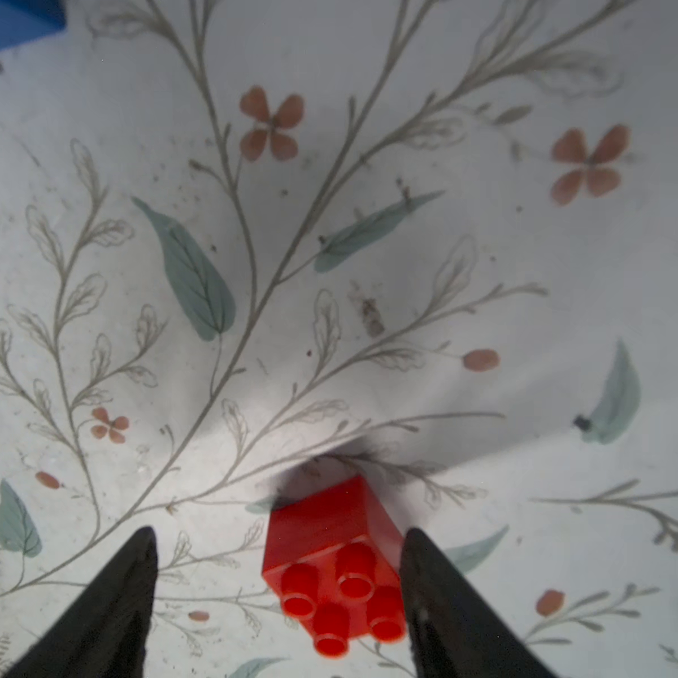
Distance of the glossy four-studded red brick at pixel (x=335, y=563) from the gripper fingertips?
13 mm.
